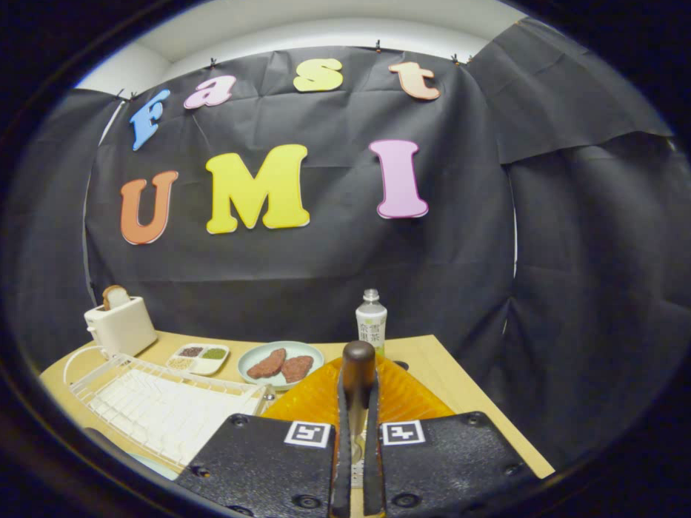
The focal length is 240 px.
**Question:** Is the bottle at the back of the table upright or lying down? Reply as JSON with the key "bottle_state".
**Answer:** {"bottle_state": "upright"}

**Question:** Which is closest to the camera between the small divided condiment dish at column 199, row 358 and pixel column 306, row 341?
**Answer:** the small divided condiment dish at column 199, row 358

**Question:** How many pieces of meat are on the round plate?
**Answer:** There are two pieces of meat on the plate.

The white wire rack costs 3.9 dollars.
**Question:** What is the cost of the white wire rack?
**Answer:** The white wire rack costs 3.9 dollars.

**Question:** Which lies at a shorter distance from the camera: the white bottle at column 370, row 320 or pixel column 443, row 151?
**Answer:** the white bottle at column 370, row 320

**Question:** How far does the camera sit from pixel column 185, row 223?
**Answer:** 69.2 cm

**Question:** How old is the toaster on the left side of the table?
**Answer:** Can't tell from the photo.

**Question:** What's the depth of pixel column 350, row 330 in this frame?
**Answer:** 75.9 cm

